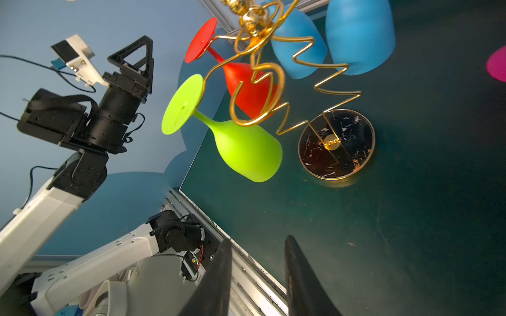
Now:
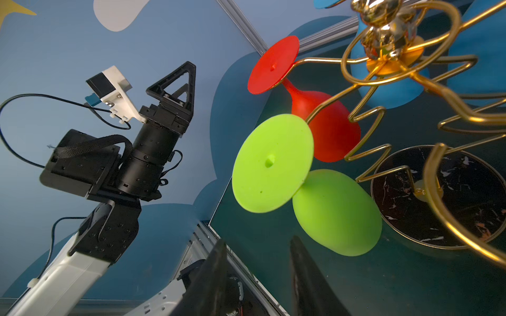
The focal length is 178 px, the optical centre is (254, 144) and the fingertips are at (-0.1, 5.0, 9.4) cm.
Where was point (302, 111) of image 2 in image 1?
[231, 78]
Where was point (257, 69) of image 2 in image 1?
[193, 43]
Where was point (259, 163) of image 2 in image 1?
[178, 108]
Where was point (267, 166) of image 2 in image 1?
[182, 109]
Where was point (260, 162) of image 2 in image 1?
[179, 108]
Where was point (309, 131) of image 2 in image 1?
[203, 82]
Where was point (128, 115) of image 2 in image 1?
[93, 80]
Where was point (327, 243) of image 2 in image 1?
[241, 169]
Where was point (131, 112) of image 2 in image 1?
[95, 77]
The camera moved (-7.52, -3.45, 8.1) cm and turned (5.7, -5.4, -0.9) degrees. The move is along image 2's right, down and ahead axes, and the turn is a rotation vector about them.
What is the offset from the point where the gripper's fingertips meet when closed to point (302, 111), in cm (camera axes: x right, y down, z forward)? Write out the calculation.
Match in image 1: (231, 78)
Lens distortion: small
With the camera's turn undone = (231, 78) rotated by (-5.7, 5.4, 0.9) degrees = (249, 98)
Parallax in x = 249 - 302 = -53 px
Pixels from centre = 249 - 254 = -5 px
Depth = (focal length * move right - pixels from centre * move ahead) / parallax = (178 * (-7.52) - (-5) * 8.1) / (-53) = (-1338.56 - (-40.5)) / (-53) = -1298.06 / (-53) = 24.5 cm
Right of the camera: about 6.6 cm
Down from the camera: about -4.3 cm
Offset = (right, down, depth) - fingertips = (6.6, -4.3, 24.5) - (-0.1, 5.0, 9.4) = (6.7, -9.3, 15.1) cm
Between the fingers? no
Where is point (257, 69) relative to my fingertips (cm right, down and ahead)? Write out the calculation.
Match in image 1: (193, 43)
Lens distortion: small
With the camera's turn undone = (193, 43) rotated by (-5.7, 5.4, 0.9) degrees = (215, 67)
Parallax in x = 215 - 257 = -42 px
Pixels from centre = 215 - 254 = -39 px
Depth = (focal length * move right - pixels from centre * move ahead) / parallax = (178 * (-7.52) - (-39) * 8.1) / (-42) = (-1338.56 - (-315.9)) / (-42) = -1022.66 / (-42) = 24.3 cm
Right of the camera: about 0.3 cm
Down from the camera: about -9.5 cm
Offset = (right, down, depth) - fingertips = (0.3, -9.5, 24.3) - (-0.1, 5.0, 9.4) = (0.4, -14.5, 14.9) cm
Between the fingers? no
